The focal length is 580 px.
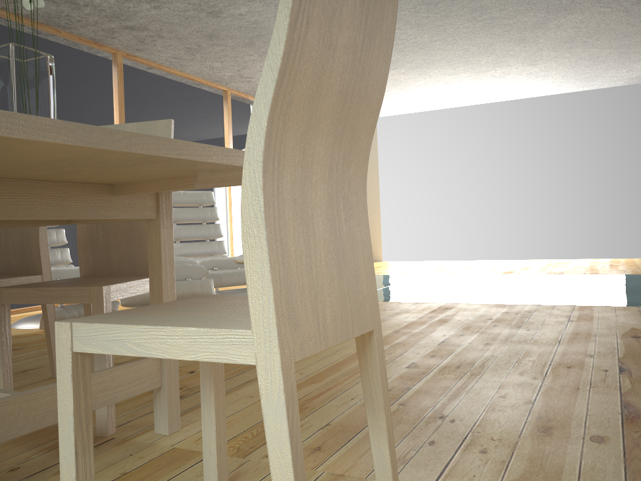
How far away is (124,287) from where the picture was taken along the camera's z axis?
183 centimetres

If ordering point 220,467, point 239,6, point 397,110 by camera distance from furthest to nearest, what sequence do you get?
point 397,110
point 239,6
point 220,467

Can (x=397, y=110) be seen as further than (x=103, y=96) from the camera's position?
Yes

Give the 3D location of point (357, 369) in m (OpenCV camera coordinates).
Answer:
(0.15, 0.53, 2.41)

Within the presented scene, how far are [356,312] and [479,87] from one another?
761 cm

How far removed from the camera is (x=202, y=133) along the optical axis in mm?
6971

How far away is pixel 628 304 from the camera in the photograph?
3901mm

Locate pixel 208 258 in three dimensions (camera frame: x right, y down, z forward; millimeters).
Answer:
(-946, 149, 4920)

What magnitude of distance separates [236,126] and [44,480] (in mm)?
6555

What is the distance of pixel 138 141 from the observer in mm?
993

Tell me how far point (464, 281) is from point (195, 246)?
2728 millimetres

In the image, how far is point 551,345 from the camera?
271 centimetres

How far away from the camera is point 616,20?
18.0 feet

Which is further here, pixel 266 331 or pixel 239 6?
pixel 239 6

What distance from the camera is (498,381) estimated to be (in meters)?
2.13

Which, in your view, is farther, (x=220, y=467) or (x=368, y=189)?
(x=368, y=189)

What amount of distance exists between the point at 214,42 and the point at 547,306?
12.7 feet

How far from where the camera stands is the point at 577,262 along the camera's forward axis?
7.95m

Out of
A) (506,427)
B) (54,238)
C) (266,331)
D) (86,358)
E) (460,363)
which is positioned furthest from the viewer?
(54,238)

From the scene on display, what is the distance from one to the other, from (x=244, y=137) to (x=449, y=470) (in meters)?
6.82

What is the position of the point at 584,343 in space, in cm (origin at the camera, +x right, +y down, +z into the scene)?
(123, 48, 274)

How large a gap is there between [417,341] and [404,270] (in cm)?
487

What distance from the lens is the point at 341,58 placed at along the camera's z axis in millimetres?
929
